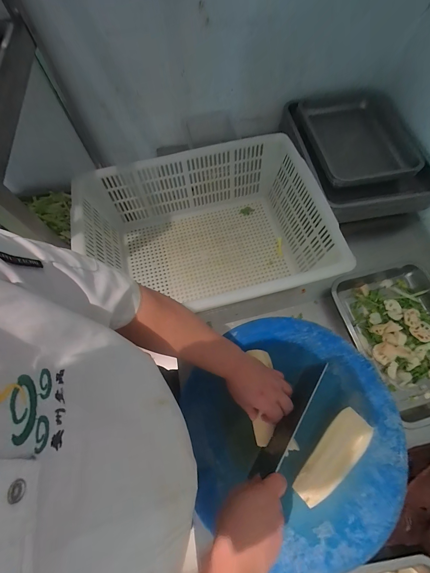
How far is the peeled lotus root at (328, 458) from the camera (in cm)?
43.0
